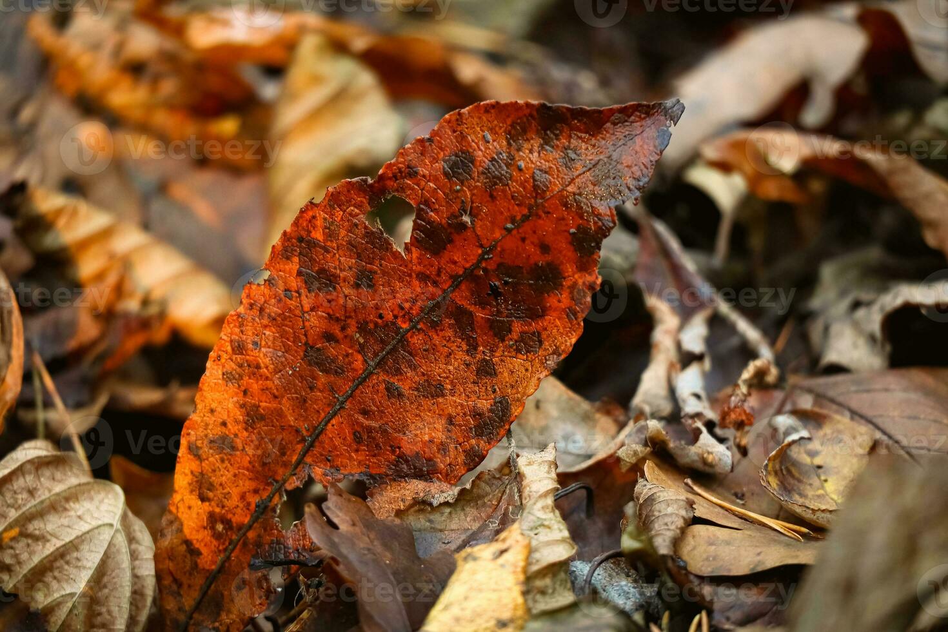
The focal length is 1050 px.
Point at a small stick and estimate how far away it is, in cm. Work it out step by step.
Location: (750, 514)
Endpoints: (685, 484), (812, 534)
Span in pixels = √((812 − 685)² + (534 − 484)²) = 136 px
Actual span ≈ 2.2 cm
Depth = focal length × actual span ÷ span in pixels = 1050 × 2.2 ÷ 136 = 17.0 cm
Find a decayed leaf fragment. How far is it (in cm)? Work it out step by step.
Location: (325, 128)
Endpoints: (268, 247), (354, 58)
Span in pixels = √((354 − 268)² + (247 − 58)²) = 208 px
Actual span ≈ 5.3 cm
Depth = focal length × actual span ÷ span in pixels = 1050 × 5.3 ÷ 208 = 26.8 cm
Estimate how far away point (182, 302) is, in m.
0.240
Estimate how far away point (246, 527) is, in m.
0.166
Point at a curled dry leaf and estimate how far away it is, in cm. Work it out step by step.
Location: (155, 91)
Endpoints: (28, 22), (259, 131)
Span in pixels = √((259 − 28)² + (131 − 22)²) = 255 px
Actual span ≈ 7.0 cm
Depth = focal length × actual span ÷ span in pixels = 1050 × 7.0 ÷ 255 = 28.8 cm
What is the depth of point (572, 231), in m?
0.162
